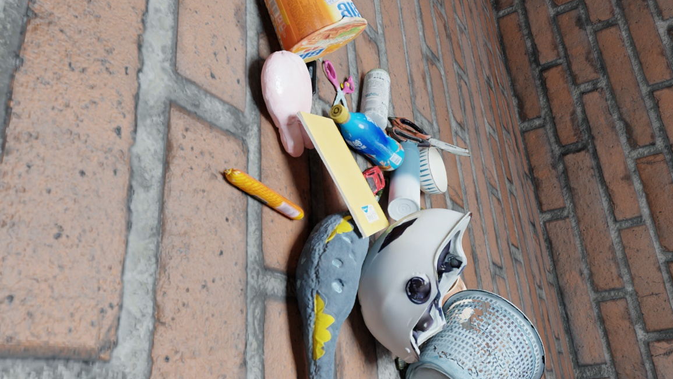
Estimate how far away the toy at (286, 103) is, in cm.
81.9
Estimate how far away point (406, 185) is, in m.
1.083
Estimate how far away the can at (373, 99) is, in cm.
112.2
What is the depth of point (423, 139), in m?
1.250
